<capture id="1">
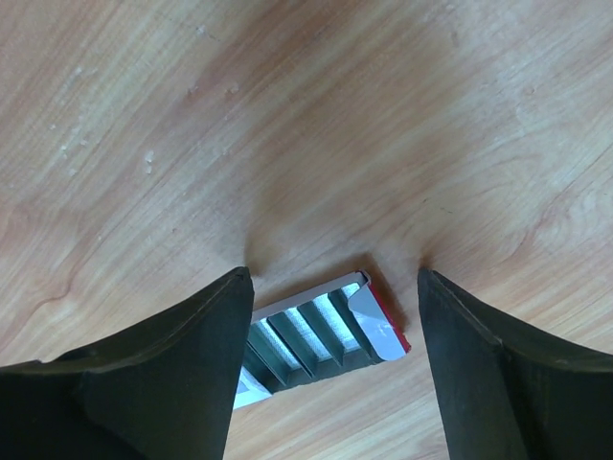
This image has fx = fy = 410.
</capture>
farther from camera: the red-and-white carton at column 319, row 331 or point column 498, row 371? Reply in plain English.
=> Between the red-and-white carton at column 319, row 331 and point column 498, row 371, the one lying at greater depth is the red-and-white carton at column 319, row 331.
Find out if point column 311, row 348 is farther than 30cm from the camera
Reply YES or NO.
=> NO
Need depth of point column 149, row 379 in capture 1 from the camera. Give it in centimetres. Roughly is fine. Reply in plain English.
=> The distance from the camera to point column 149, row 379 in capture 1 comes out to 7cm.
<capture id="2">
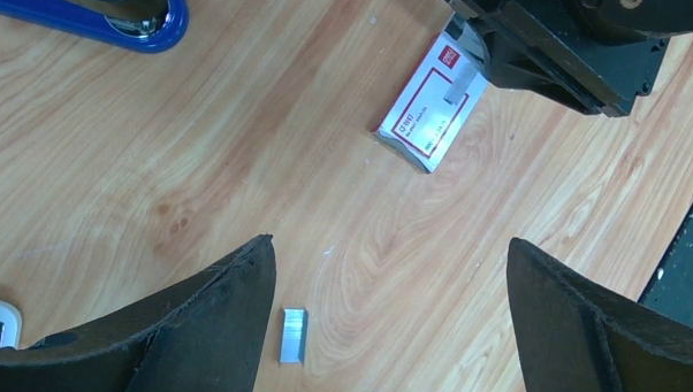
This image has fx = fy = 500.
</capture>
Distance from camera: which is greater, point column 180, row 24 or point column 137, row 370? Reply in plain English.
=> Ranking point column 180, row 24 and point column 137, row 370 by depth, the farther comes out as point column 180, row 24.
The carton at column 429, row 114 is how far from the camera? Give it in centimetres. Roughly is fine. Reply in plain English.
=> Along the camera's viewing axis, the carton at column 429, row 114 is 27cm out.
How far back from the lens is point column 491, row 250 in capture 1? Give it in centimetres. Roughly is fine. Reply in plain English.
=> The range from the camera to point column 491, row 250 in capture 1 is 14cm.
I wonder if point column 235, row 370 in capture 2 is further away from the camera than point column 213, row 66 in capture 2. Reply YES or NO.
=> NO
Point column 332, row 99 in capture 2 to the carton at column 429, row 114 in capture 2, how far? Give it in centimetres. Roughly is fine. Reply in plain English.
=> The real-world distance between point column 332, row 99 in capture 2 and the carton at column 429, row 114 in capture 2 is approximately 5cm.
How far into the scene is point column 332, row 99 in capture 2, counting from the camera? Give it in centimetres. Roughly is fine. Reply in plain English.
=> The distance from the camera to point column 332, row 99 in capture 2 comes out to 27cm.
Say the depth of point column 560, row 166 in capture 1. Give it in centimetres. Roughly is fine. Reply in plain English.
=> Point column 560, row 166 in capture 1 sits 12cm from the camera.
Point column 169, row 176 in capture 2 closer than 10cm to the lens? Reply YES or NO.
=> NO
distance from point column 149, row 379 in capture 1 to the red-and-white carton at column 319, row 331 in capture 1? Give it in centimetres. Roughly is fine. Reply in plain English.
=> Taking depth into account, point column 149, row 379 in capture 1 and the red-and-white carton at column 319, row 331 in capture 1 are 9cm apart.
